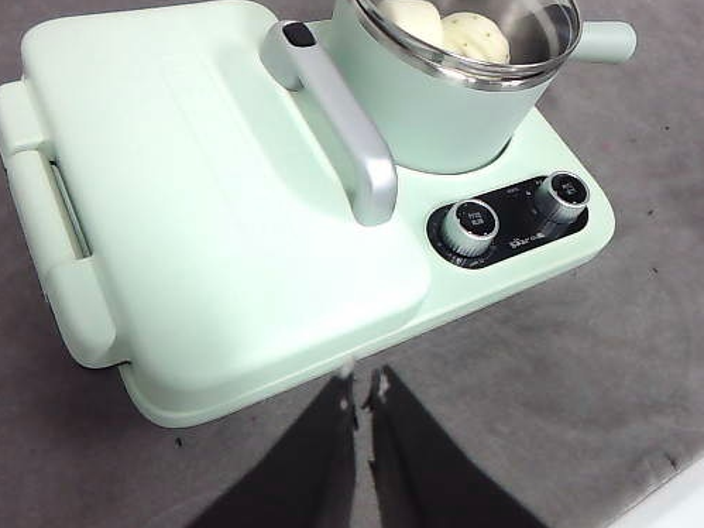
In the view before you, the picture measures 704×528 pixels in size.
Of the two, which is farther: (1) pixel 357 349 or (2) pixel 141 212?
(1) pixel 357 349

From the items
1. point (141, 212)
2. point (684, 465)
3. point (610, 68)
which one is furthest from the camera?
point (610, 68)

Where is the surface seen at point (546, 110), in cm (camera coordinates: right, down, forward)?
(18.5, -14.5, 59.9)

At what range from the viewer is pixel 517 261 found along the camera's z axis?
41.6 cm

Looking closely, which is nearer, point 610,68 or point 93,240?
point 93,240

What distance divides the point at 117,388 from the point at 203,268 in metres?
0.104

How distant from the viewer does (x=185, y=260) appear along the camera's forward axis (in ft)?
1.059

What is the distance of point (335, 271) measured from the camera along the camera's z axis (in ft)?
1.108

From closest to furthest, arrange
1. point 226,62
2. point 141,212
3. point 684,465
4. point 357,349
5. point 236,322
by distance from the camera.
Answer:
point 236,322 → point 141,212 → point 357,349 → point 226,62 → point 684,465

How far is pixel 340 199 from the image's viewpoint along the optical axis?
0.362 m

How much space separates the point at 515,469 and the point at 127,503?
0.227 m

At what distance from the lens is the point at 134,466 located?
35.4 centimetres

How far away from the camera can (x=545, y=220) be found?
17.34 inches

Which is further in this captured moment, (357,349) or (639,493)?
(639,493)

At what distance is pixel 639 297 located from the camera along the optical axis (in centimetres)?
50.6

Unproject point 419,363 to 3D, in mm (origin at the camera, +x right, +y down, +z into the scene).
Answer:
(45, 66, 427)

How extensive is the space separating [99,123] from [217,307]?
130 mm

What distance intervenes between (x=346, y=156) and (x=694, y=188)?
0.394 meters

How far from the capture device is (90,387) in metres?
0.370

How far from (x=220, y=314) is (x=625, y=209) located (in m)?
0.394

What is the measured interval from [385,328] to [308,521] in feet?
0.897

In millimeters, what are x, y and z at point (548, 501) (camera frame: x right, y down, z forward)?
(121, 146, 400)

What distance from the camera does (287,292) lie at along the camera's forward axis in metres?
0.325
